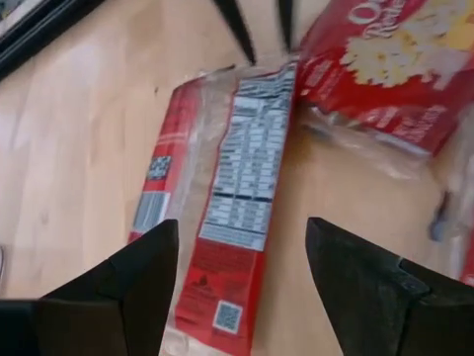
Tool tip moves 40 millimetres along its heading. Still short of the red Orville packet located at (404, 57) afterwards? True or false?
true
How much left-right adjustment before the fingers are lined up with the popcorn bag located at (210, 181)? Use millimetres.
The side offset from the fingertips to the popcorn bag located at (210, 181) works out to 13 millimetres left.
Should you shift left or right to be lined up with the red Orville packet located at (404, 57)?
The lateral correction needed for the red Orville packet located at (404, 57) is to the right.
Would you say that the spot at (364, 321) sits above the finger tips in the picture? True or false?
False.
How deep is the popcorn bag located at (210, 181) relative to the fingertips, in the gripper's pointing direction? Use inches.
Along where the gripper points, the separation between its tips and the popcorn bag located at (210, 181) is 3.3 inches.
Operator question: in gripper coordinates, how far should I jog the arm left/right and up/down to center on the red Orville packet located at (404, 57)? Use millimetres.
The in-plane displacement from the gripper axis to the red Orville packet located at (404, 57) amounts to 83 millimetres right and 59 millimetres up.
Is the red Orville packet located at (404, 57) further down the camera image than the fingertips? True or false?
False.
